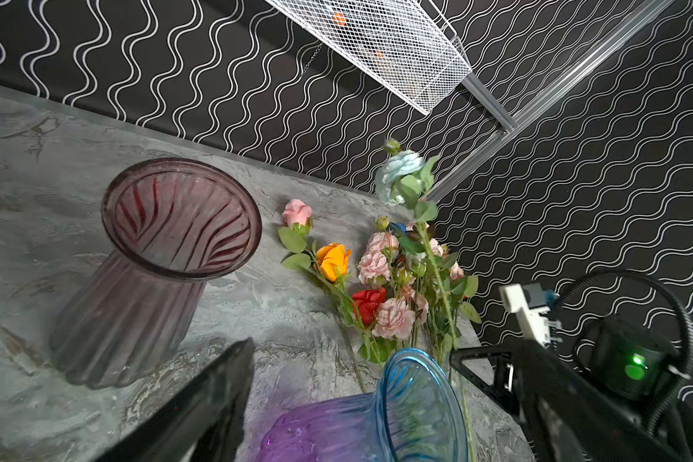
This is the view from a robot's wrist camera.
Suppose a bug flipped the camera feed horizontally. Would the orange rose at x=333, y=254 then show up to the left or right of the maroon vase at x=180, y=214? left
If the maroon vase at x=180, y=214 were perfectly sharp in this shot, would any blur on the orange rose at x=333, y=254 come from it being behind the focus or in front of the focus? behind the focus
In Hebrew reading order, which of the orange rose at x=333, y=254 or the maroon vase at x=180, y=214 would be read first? the orange rose
